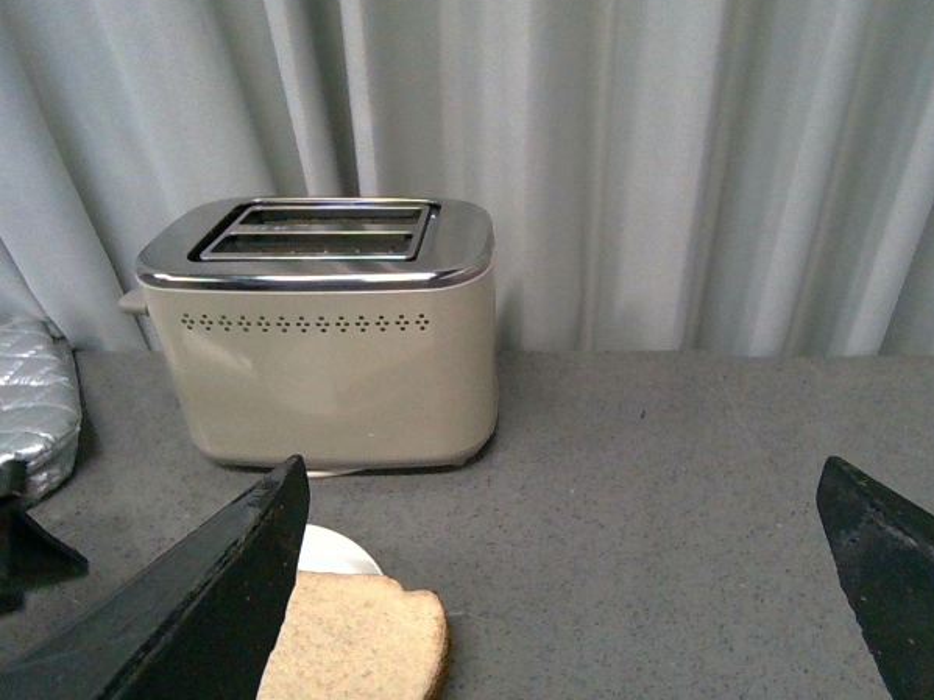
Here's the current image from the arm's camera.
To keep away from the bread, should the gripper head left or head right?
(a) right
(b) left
a
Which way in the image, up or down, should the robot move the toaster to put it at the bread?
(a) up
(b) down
b
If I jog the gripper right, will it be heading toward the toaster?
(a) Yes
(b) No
b
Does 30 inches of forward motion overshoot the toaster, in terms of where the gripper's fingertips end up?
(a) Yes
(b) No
a
